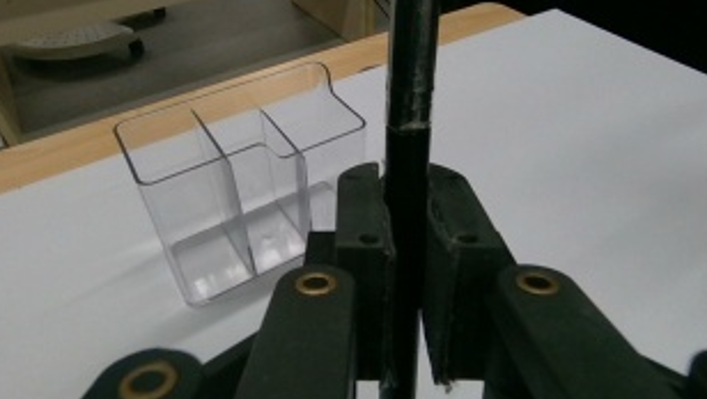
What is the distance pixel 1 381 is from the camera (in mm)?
267

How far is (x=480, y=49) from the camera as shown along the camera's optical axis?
53.2 cm

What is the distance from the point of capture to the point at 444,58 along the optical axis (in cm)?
52.0

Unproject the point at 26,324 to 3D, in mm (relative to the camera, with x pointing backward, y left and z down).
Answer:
(-293, 193, 74)

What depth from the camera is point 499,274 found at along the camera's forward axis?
76 mm

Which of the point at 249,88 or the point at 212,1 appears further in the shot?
the point at 212,1

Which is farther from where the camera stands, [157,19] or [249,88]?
[157,19]

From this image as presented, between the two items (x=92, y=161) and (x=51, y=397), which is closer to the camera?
(x=51, y=397)

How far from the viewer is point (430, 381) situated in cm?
26.6

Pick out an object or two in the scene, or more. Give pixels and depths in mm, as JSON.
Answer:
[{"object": "thin black pen", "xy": [407, 74], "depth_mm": 81}]

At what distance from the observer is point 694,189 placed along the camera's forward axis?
1.210 ft

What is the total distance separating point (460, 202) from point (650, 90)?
47.0cm

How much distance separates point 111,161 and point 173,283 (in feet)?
0.482

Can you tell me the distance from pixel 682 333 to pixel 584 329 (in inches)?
10.85

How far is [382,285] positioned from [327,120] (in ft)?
0.820

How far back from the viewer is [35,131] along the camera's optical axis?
4.924ft

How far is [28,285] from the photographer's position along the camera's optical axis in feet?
1.025

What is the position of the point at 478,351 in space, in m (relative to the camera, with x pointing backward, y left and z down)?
(-0.083, -0.021, 0.025)
